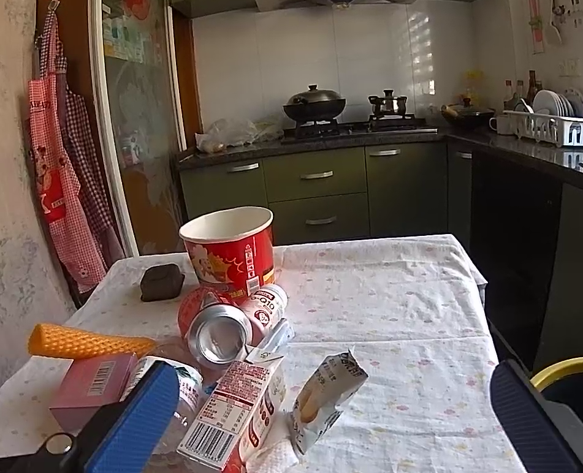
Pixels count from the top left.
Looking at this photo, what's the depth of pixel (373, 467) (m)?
0.237 m
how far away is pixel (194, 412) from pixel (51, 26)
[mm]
1394 mm
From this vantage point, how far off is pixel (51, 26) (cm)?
98.6 cm
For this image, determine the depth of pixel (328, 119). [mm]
1835 mm
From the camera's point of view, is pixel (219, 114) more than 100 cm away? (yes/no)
Yes
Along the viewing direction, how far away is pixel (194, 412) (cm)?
26.4 cm
